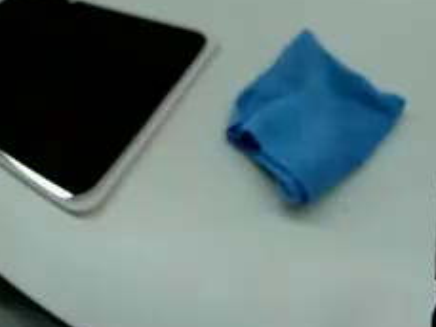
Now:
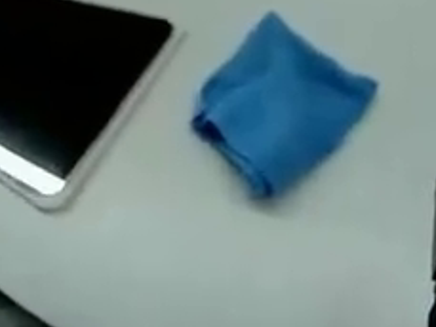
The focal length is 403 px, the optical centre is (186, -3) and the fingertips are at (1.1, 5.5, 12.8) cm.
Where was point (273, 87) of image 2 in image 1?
[308, 101]
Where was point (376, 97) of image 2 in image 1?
[403, 114]
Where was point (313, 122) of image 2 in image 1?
[346, 136]
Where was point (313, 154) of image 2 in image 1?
[345, 166]
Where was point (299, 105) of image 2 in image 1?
[333, 119]
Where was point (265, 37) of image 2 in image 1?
[299, 53]
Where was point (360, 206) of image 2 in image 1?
[387, 217]
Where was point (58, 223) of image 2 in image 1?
[85, 226]
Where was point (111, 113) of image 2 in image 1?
[145, 120]
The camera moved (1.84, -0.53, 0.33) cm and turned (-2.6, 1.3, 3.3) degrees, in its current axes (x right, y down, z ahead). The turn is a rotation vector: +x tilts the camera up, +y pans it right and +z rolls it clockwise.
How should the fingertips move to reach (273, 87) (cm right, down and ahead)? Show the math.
In image 1: (308, 101)
Lens distortion: too large to triangulate
Estimated depth ≈ 22.0 cm
Right of the camera ≈ 4.9 cm
Down from the camera ≈ 5.1 cm
Offset = (right, down, depth) − fingertips = (4.9, 5.1, 22.0) − (1.1, 5.5, 12.8) = (3.8, -0.4, 9.2) cm
Between the fingers? no
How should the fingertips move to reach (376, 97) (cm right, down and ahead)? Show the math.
In image 1: (403, 114)
Lens distortion: too large to triangulate
Estimated depth ≈ 22.0 cm
Right of the camera ≈ 11.5 cm
Down from the camera ≈ 6.1 cm
Offset = (right, down, depth) − fingertips = (11.5, 6.1, 22.0) − (1.1, 5.5, 12.8) = (10.4, 0.6, 9.2) cm
Between the fingers? no
